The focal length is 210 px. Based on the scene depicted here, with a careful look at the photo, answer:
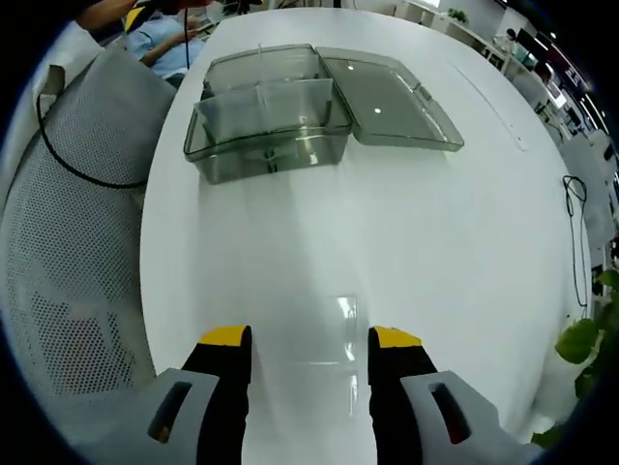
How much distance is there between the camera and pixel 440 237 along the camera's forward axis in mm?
143

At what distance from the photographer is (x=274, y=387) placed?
11.3 centimetres

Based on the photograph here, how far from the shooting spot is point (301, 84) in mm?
122

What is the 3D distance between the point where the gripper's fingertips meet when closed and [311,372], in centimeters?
3.1

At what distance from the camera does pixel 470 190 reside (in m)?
0.16

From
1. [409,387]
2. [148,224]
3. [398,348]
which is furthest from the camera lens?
[148,224]

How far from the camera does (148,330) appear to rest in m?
0.12

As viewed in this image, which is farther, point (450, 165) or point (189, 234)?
point (450, 165)

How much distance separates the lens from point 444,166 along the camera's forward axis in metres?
0.16

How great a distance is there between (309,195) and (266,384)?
142 millimetres

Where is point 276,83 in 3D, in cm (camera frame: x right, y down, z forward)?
(-2.5, -11.2, 11.8)

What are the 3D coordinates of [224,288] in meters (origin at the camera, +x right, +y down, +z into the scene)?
(-0.059, 0.036, 0.131)

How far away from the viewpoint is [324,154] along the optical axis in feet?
0.46

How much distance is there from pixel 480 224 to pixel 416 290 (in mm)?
102

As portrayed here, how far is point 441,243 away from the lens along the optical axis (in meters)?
0.14

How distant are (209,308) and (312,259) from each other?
0.08 meters

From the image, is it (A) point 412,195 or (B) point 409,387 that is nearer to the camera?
(B) point 409,387

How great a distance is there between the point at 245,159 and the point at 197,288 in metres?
0.10

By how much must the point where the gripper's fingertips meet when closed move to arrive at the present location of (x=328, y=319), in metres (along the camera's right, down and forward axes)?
(0.008, -0.008, 0.001)

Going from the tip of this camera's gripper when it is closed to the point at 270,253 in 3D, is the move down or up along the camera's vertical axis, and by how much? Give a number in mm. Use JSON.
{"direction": "up", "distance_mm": 50}

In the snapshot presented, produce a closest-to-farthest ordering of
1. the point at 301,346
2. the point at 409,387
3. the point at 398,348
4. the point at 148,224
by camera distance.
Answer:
the point at 409,387 < the point at 398,348 < the point at 301,346 < the point at 148,224

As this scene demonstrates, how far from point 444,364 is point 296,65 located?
33.5 cm

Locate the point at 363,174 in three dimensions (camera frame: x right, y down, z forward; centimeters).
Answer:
(4.3, -5.0, 15.7)

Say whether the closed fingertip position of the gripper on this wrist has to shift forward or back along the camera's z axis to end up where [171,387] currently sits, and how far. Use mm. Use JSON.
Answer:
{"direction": "back", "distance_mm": 83}

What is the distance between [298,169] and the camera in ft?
0.51

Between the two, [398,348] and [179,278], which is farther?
[179,278]

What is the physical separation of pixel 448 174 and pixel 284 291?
18.2cm
